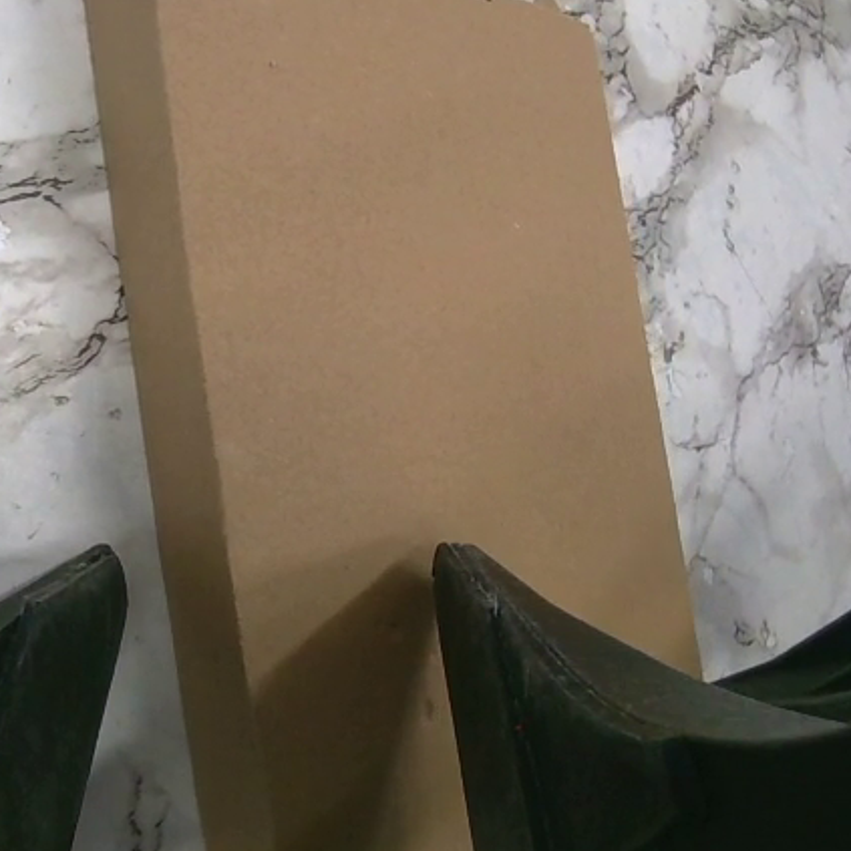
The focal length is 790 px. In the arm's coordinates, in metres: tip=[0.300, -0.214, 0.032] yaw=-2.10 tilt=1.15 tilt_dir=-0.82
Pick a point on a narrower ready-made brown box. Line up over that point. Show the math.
Narrower ready-made brown box: at (385, 324)
Going straight down, the gripper lands at: (277, 563)
Error right in the picture ≈ 0.017 m
Error up in the picture ≈ 0.047 m
Picture right, in the arm's axes = (cos(yaw), sin(yaw)) = (cos(-2.10), sin(-2.10)) = (-0.505, -0.863)
Picture up, in the arm's axes = (-sin(yaw), cos(yaw)) = (0.863, -0.505)
Move = error right · picture right + error up · picture up = 0.017 · (-0.505, -0.863) + 0.047 · (0.863, -0.505) = (0.032, -0.038) m
Goal = tip + move = (0.300, -0.214) + (0.032, -0.038) = (0.332, -0.252) m
Distance to move = √(0.032² + (-0.038)²) = 0.050 m
Lined up before the move (within 0.02 m)? 0.050 ≥ 0.02, so no
